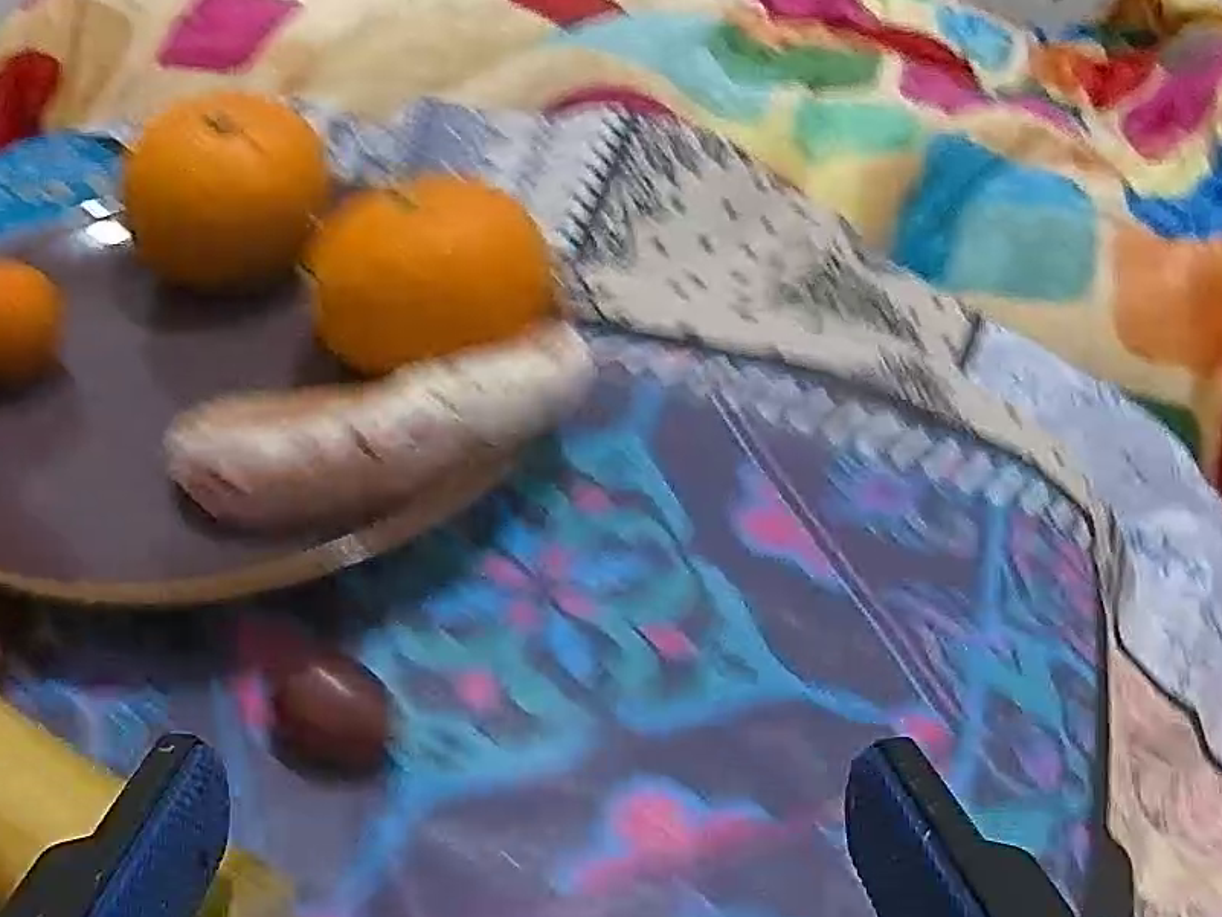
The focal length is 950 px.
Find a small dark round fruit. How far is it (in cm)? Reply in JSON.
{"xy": [333, 711], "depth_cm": 16.9}
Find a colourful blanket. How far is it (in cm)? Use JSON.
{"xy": [1172, 194], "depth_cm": 55.9}
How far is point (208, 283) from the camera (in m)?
0.267
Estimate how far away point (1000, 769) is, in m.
0.182
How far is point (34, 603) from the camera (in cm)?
19.4
